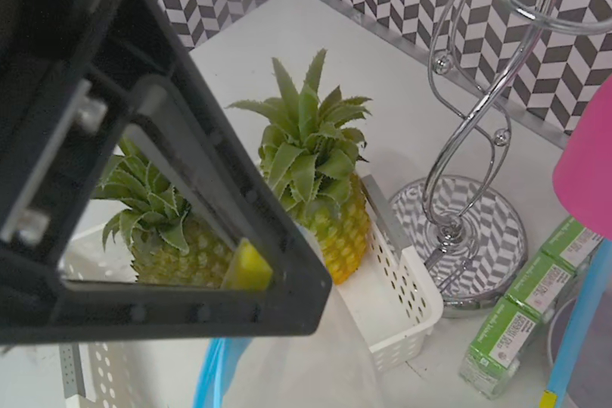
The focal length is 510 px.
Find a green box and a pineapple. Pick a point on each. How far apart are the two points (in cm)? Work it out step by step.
Green box: at (544, 279), depth ≈ 41.1 cm
Pineapple: at (307, 147), depth ≈ 37.5 cm
Offset across the image ≈ 21.6 cm
Depth offset = 41.1 - 37.5 = 3.6 cm
Straight-line distance = √(offset across the image² + depth offset²) = √(21.6² + 3.6²) = 21.9 cm
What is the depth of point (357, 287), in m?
0.473
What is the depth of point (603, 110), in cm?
26.4
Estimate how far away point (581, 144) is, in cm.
27.6
